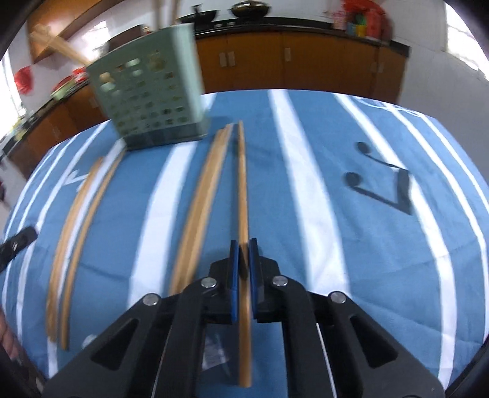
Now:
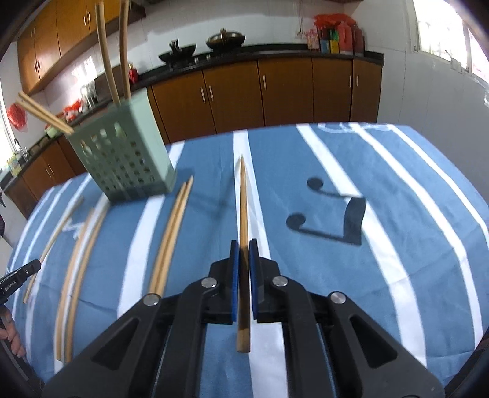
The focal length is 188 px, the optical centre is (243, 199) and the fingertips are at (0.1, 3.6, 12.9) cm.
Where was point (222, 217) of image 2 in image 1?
[271, 167]
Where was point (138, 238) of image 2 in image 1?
[162, 186]
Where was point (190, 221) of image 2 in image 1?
[232, 167]
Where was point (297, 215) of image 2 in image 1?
[353, 174]
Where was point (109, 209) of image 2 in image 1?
[125, 156]
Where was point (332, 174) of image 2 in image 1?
[377, 143]
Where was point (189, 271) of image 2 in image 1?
[235, 222]
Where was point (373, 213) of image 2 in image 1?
[418, 186]
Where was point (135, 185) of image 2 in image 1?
[161, 127]
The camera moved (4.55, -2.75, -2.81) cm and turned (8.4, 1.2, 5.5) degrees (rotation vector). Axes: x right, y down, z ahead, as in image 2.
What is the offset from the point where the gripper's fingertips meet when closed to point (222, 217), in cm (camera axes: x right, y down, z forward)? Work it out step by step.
In image 1: (271, 167)
Lens distortion: small
Without the rotation = (271, 167) rotated by (-8.4, -1.2, -5.5) degrees = (265, 193)
Disparity in x = 265 - 222 = 43 px
Pixels from centre = 265 - 243 = 22 px
Depth = (focal length * move right - pixels from centre * move ahead) / disparity = (188 * 4.55 - 22 * (-2.81)) / 43 = (855.4 - (-61.82)) / 43 = 917.22 / 43 = 21.3 cm
Right of the camera = (x - centre x) * depth / focal length = (222 - 243) * 21.3 / 188 = -2.4 cm
Down from the camera = (y - centre y) * depth / focal length = (217 - 199) * 21.3 / 188 = 2.0 cm
From the fingertips = (right, down, depth) - fingertips = (-2.4, 2.0, 21.3) - (0.1, 3.6, 12.9) = (-2.5, -1.6, 8.4) cm
Between the fingers? no
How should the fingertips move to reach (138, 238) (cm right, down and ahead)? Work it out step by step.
In image 1: (162, 186)
Lens distortion: too large to triangulate
Depth ~ 20.2 cm
Right of the camera ~ -13.0 cm
Down from the camera ~ 4.8 cm
From the fingertips = (right, down, depth) - fingertips = (-13.0, 4.8, 20.2) - (0.1, 3.6, 12.9) = (-13.1, 1.2, 7.3) cm
Between the fingers? no
